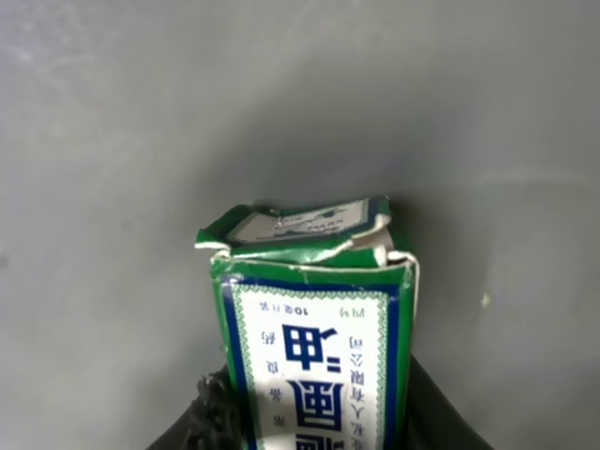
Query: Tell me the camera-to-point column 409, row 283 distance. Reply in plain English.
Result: About 2.3 inches from the camera.
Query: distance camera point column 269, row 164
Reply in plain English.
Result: Roughly 3.3 inches.
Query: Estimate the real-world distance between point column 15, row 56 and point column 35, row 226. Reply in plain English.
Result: About 1.4 inches apart.
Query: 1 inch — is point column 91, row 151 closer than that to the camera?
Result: No.
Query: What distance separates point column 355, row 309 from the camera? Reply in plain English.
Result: That's 2.4 inches.
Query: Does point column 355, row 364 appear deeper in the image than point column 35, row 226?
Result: No.
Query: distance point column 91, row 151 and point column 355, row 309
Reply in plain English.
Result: Looks like 2.4 inches.
